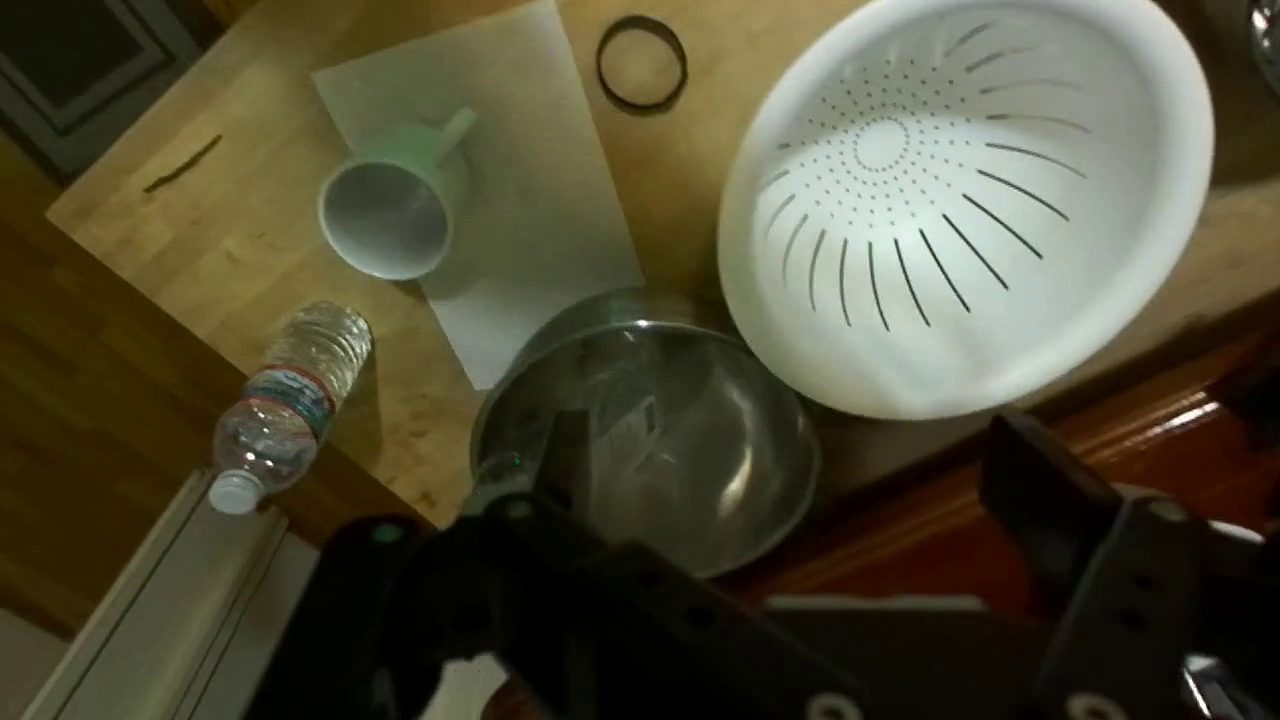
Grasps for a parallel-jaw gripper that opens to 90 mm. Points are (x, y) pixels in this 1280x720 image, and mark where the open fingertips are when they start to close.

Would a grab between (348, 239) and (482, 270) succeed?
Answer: No

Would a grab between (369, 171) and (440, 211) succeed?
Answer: No

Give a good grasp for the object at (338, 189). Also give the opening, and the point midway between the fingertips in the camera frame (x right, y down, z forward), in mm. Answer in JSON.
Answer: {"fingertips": [[327, 170], [470, 198]], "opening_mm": 90, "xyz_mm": [-157, -114, 471]}

